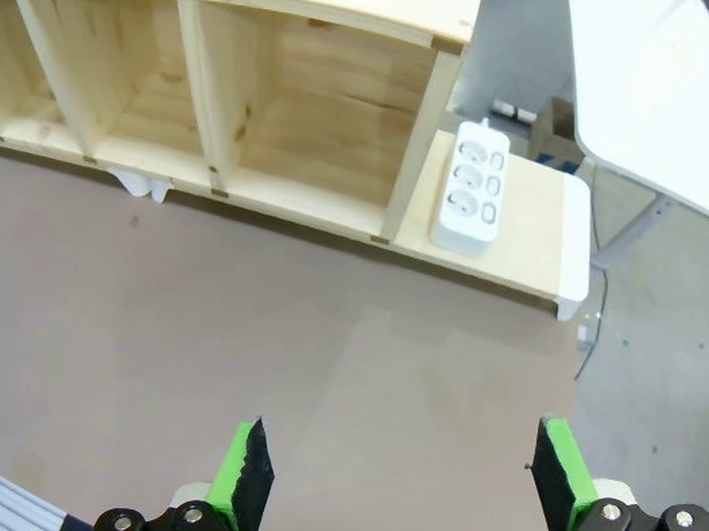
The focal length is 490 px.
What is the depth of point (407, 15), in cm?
28.6
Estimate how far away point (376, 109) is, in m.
0.595
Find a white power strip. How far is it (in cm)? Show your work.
Position in the image: (468, 212)
Edge pixels: (447, 179), (503, 193)
Size in the image = √((503 - 447)² + (193 - 179)²) = 58 px
Actual size ≈ 6.9 cm
Depth = focal length · actual size / size in the image = 490 · 6.9 / 58 = 58.3 cm
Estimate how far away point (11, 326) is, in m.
0.469
